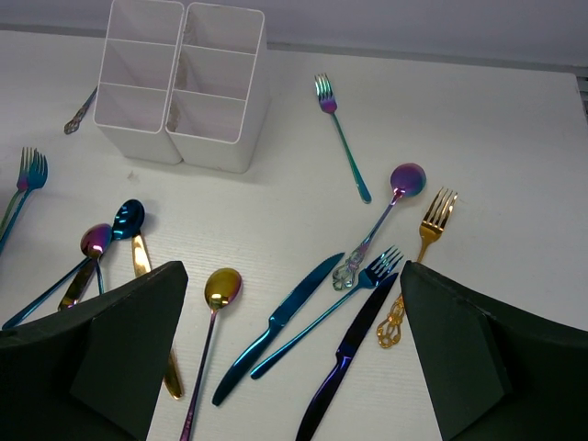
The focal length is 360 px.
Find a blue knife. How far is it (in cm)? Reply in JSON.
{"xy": [307, 287], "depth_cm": 41.8}
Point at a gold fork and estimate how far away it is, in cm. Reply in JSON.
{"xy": [432, 229], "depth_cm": 43.8}
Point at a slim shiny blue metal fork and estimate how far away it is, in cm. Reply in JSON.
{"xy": [370, 277], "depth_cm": 41.8}
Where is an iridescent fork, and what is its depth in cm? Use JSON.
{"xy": [325, 96], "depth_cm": 52.6}
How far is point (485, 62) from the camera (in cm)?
55.7
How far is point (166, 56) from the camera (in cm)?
44.4
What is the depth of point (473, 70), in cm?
54.2
